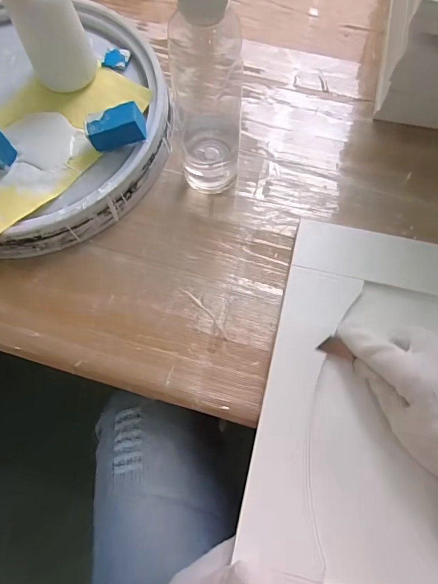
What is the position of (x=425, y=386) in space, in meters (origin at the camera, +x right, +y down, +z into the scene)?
(0.142, 0.065, 0.274)

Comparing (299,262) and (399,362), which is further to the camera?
(299,262)

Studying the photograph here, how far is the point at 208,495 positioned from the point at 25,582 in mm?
1071

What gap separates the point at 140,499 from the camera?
36.0cm

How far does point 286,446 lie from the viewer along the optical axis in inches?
12.46

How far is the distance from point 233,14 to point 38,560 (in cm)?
136.6

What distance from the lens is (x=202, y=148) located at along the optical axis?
0.398 m

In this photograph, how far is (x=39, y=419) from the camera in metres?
1.169

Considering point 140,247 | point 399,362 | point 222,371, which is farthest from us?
point 140,247

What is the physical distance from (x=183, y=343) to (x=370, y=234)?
7.71 inches

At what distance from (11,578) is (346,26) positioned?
1.434 metres

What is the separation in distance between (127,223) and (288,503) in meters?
0.284

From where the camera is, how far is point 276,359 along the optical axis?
1.108 feet

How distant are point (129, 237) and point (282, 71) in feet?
0.842

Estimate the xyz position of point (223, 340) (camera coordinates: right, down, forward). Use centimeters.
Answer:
(0.4, 4.3, 35.7)

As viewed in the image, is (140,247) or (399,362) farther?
(140,247)

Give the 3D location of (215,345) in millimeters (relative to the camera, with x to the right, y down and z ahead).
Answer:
(-3, 48, 356)

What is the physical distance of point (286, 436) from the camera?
1.045ft

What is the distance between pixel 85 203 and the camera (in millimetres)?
361

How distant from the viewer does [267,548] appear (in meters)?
0.293

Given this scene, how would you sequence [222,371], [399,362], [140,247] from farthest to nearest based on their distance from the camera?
[140,247]
[222,371]
[399,362]

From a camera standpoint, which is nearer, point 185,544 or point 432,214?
point 185,544

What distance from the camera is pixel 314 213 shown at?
0.396 m
